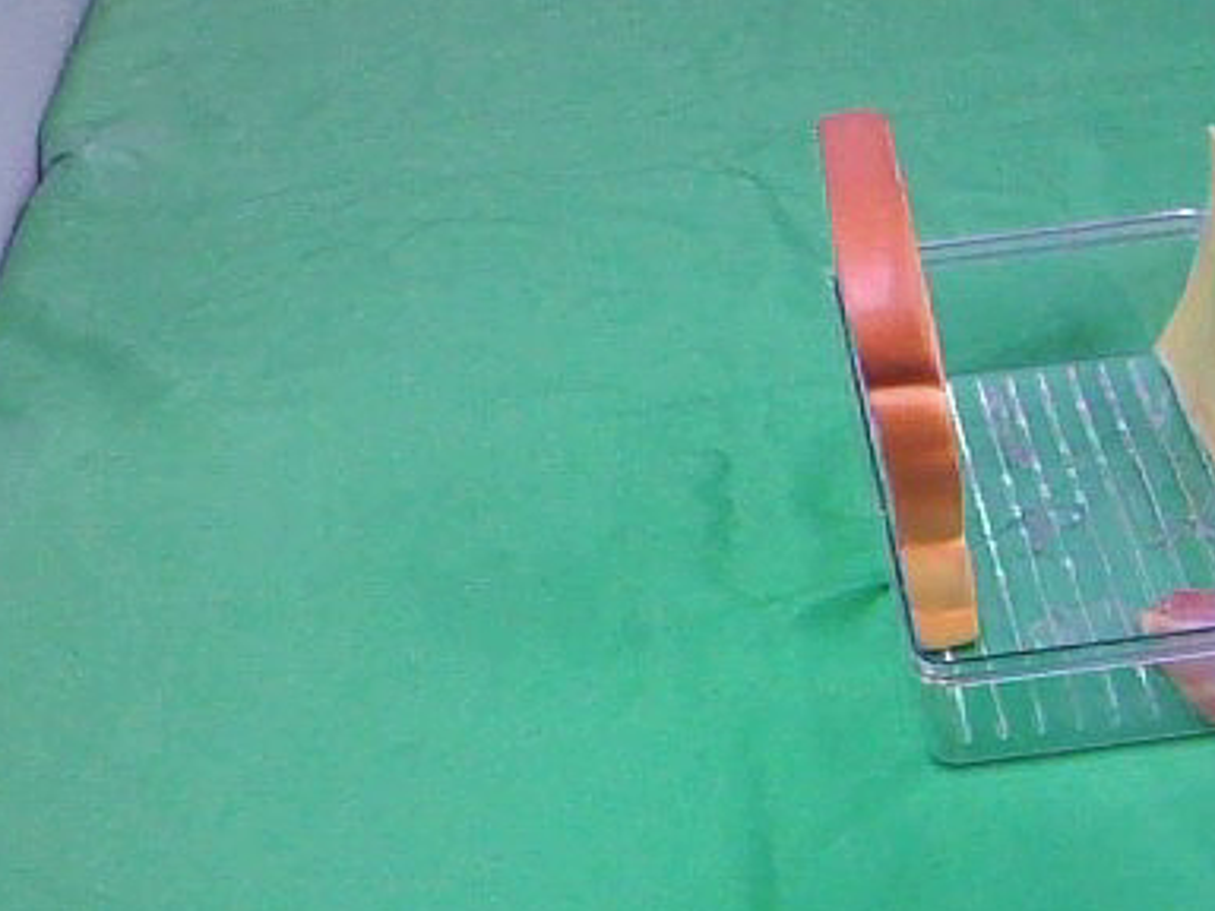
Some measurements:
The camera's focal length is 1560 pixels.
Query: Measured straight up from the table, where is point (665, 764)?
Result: 0.0 inches.
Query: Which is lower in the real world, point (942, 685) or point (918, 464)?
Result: Point (942, 685).
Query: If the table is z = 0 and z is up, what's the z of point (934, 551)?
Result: 1.7 inches.
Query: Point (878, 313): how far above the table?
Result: 4.7 inches.
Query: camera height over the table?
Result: 14.0 inches.
